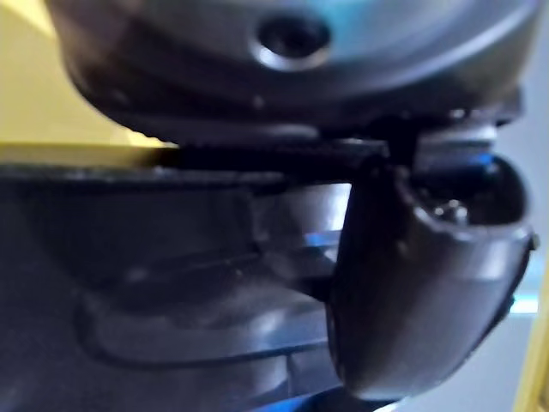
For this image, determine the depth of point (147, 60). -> around 4.5 cm
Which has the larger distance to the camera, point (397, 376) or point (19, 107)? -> point (19, 107)
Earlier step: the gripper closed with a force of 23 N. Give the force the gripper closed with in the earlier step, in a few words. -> 23 N
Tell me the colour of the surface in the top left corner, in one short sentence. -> It is yellow.
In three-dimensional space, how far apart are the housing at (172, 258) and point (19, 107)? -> around 14.1 cm
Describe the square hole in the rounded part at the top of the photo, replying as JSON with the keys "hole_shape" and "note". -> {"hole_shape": "round", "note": "The hole in the part at the top is round, not square."}
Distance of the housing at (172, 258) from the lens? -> around 7.4 cm
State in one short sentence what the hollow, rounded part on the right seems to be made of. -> It seems to be made of hard plastic.
